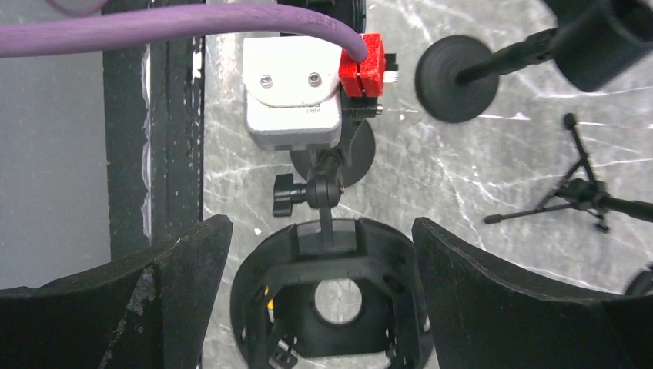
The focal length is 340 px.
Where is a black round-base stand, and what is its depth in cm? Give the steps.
Pixel: (454, 101)
Opposite edges: (444, 37), (467, 120)
Span in the image = √((467 - 444)² + (120 - 37)²) = 86 px
Real span ≈ 10.8 cm
Depth = focal length × real span / span in the image = 340 × 10.8 / 86 = 42.7 cm
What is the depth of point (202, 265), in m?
0.12
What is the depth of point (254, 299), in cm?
16.7
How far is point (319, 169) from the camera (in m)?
0.19
